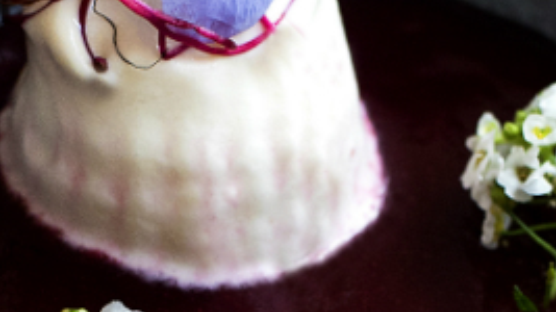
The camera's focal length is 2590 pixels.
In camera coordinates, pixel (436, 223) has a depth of thirty-eight centimetres.
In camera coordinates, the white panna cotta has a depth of thirty-six centimetres.
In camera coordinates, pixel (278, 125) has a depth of thirty-six centimetres.
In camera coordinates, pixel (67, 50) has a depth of thirty-six centimetres.
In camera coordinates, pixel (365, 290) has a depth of thirty-seven centimetres.
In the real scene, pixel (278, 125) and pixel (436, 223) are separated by four centimetres, point to point.
